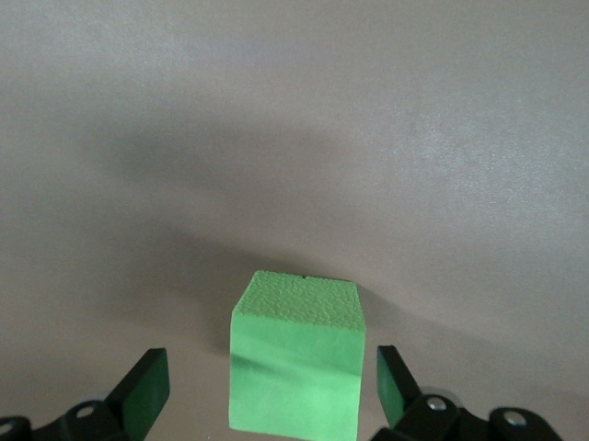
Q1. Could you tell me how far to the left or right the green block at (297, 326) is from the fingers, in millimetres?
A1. 11 to the right

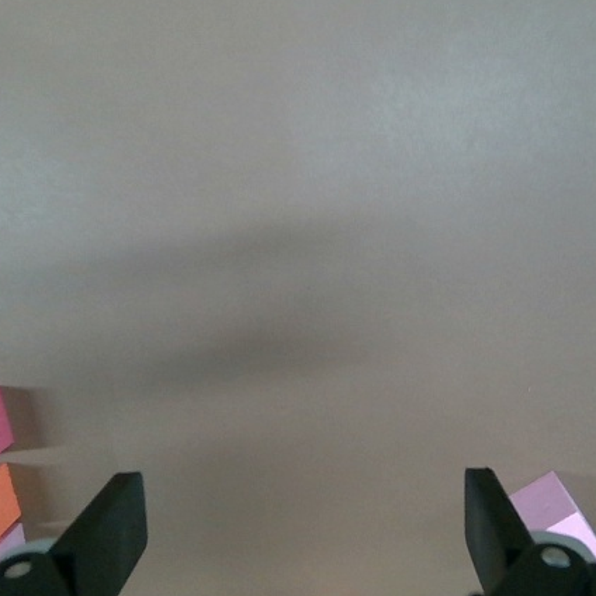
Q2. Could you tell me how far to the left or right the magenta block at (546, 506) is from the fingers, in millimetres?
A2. 195 to the right

